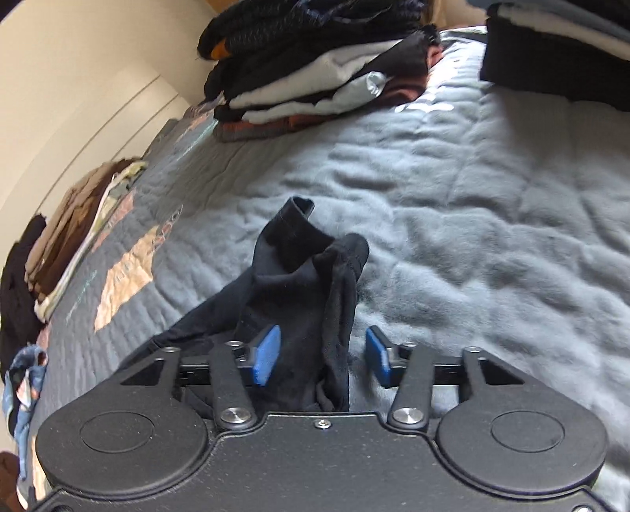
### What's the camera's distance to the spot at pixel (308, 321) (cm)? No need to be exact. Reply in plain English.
The spot at pixel (308, 321) has a depth from the camera of 16 centimeters.

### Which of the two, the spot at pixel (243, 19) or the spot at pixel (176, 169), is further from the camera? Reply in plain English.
Between the spot at pixel (243, 19) and the spot at pixel (176, 169), the one lying at greater depth is the spot at pixel (176, 169).

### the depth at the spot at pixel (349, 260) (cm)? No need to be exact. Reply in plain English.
In camera coordinates, the spot at pixel (349, 260) has a depth of 17 centimeters.

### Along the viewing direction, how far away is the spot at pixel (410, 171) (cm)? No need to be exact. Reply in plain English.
From the lens, the spot at pixel (410, 171) is about 22 centimeters away.

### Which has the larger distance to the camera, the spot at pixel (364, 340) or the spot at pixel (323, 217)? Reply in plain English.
Of the pair the spot at pixel (364, 340) and the spot at pixel (323, 217), the one farther out is the spot at pixel (323, 217).

